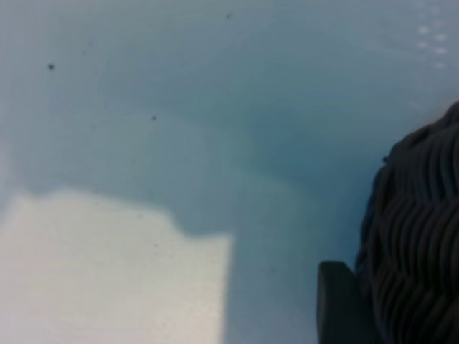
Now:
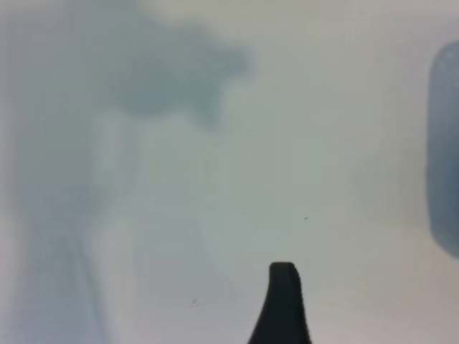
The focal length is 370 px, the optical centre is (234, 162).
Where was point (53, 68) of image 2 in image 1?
out of view
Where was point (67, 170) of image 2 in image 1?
out of view
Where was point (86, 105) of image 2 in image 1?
out of view
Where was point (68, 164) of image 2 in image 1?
out of view
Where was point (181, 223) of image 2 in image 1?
out of view
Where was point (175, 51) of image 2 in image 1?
out of view
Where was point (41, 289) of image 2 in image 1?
out of view
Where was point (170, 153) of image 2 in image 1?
out of view
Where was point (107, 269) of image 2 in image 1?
out of view
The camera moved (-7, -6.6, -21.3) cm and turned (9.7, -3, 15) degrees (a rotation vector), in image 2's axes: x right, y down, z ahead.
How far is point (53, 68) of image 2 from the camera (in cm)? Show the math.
In image 1: out of view, so can't triangulate
Depth by eye ≈ 38.0 cm
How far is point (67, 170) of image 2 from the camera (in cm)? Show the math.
In image 1: out of view, so can't triangulate
Depth by eye ≈ 37.8 cm
